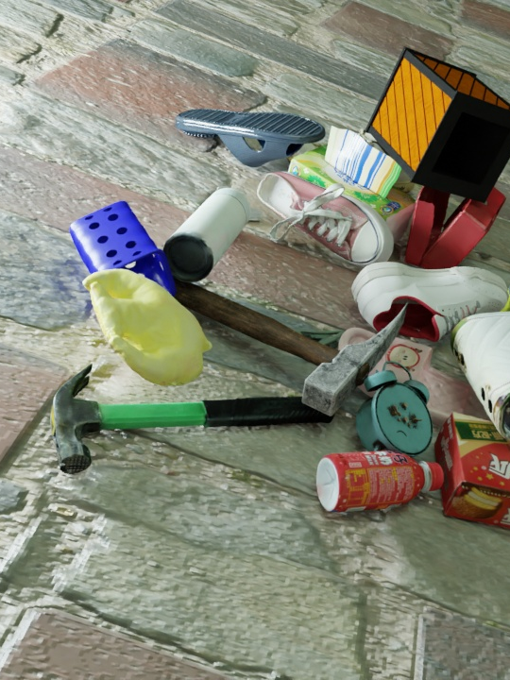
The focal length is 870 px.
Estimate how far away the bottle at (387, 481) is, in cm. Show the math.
Edges: (315, 483), (443, 475)
Actual size across the view ≈ 13.8 cm
Size in pixels = √((443 − 315)² + (483 − 475)²) = 128 px
Depth = focal length × actual size / size in pixels = 870 × 13.8 / 128 = 93.8 cm
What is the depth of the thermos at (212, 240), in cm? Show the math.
Edges: (244, 196), (172, 273)
Actual size across the view ≈ 14.2 cm
Size in pixels = √((244 − 172)² + (273 − 196)²) = 105 px
Depth = focal length × actual size / size in pixels = 870 × 14.2 / 105 = 117.7 cm
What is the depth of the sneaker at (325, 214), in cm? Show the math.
Edges: (256, 194), (394, 244)
Actual size across the view ≈ 21.8 cm
Size in pixels = √((394 − 256)² + (244 − 194)²) = 147 px
Depth = focal length × actual size / size in pixels = 870 × 21.8 / 147 = 129.0 cm
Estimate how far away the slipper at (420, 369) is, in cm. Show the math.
Edges: (358, 327), (470, 415)
Actual size across the view ≈ 17.9 cm
Size in pixels = √((470 − 358)² + (415 − 327)²) = 142 px
Depth = focal length × actual size / size in pixels = 870 × 17.9 / 142 = 109.7 cm
